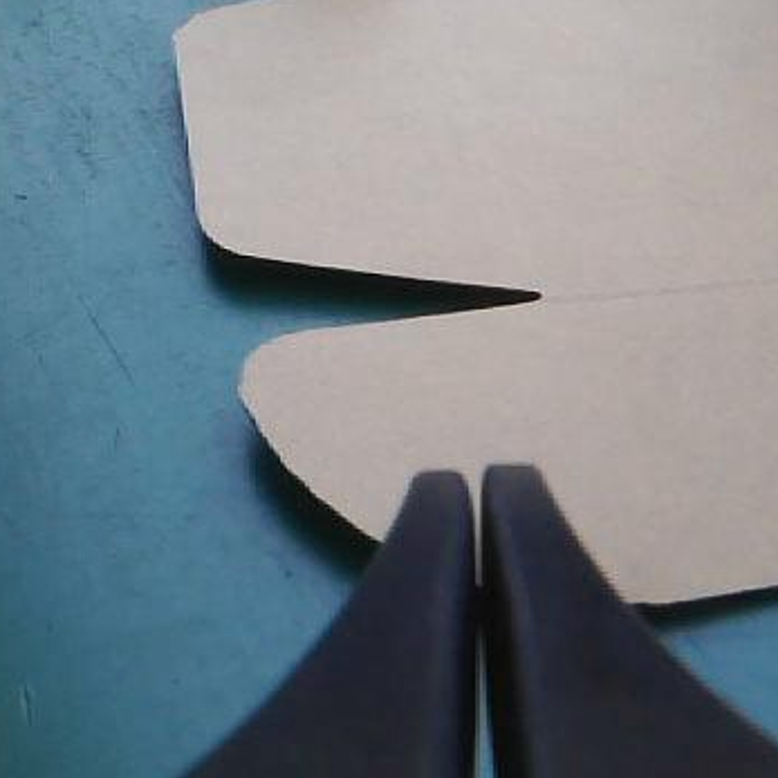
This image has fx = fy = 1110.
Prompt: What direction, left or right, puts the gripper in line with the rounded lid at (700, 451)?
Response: right

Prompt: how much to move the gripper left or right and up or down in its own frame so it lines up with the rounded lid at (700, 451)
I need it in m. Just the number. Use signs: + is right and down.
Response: 0.067, 0.094

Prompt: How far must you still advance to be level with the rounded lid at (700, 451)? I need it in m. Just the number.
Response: 0.178

